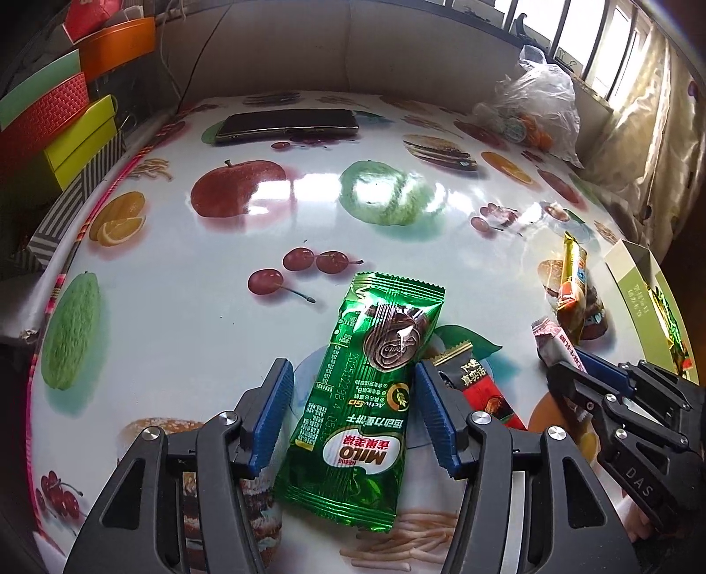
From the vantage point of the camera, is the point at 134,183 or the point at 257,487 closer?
the point at 257,487

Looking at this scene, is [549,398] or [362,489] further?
[549,398]

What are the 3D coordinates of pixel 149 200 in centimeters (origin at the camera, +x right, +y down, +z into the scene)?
(-17.9, -8.6, 18.2)

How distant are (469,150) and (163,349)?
38.2 centimetres

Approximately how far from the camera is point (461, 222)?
203 millimetres

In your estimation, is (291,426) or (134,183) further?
(134,183)

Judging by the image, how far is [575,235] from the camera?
234mm

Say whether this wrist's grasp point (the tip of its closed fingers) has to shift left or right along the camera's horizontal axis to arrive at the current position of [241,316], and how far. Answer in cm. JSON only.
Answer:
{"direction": "left", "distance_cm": 5.9}

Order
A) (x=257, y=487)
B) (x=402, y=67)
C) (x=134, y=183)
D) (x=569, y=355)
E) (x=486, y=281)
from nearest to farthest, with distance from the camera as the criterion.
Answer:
(x=257, y=487) → (x=569, y=355) → (x=486, y=281) → (x=134, y=183) → (x=402, y=67)

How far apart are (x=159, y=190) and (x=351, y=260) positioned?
19.3 cm

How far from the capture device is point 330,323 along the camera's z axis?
14.3 cm

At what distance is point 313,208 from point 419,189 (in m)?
0.10

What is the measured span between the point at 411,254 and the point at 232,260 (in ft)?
0.38

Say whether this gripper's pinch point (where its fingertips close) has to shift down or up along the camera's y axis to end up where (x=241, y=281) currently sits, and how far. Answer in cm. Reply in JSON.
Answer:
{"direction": "up", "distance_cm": 4.4}

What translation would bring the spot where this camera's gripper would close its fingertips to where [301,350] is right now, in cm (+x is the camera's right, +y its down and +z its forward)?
(-2.5, -0.8, 0.3)

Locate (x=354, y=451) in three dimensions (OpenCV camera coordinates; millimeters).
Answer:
(1, 61, 95)

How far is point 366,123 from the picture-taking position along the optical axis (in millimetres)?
293

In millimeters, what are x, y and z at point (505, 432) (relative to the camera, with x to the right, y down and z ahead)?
(48, 42, 67)

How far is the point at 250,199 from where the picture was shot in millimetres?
190

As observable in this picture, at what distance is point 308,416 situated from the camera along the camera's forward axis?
0.10 meters

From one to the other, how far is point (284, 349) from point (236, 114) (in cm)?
32.1

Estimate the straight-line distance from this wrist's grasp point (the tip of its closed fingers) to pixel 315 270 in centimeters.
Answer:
6.2

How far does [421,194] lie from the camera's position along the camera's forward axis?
217mm

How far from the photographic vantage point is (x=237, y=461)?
0.06 m

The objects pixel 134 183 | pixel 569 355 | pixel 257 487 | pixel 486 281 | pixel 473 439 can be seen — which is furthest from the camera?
pixel 134 183

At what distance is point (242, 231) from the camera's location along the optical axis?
171 mm

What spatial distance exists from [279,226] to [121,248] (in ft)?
0.43
